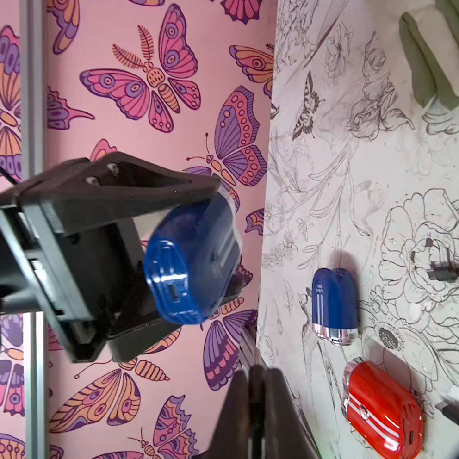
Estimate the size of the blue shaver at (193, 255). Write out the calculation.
True size ≈ 5.3 cm
Endpoints: (175, 207), (215, 310)
Apparent size = √((215 - 175)² + (310 - 207)²) = 110 px
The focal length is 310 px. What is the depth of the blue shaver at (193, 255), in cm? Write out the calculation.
Depth = focal length · true size / apparent size = 310 · 5.3 / 110 = 14.9 cm
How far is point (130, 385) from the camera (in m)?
0.638
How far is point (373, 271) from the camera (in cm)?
30.0
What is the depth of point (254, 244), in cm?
68.4
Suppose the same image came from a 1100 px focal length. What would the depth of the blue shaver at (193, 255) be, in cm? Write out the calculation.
Depth = focal length · true size / apparent size = 1100 · 5.3 / 110 = 53.0 cm
